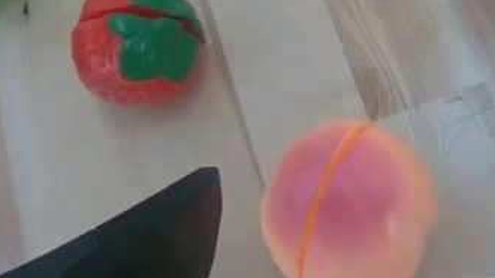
Should someone behind the camera, looking the same way, grab the pink peach with their right or left hand to avoid reaching across their body?
a: right
b: left
Answer: a
Moving the pink peach only sideways to close the gap with the red strawberry @ (136, 41), does it go right or left?
a: right
b: left
Answer: b
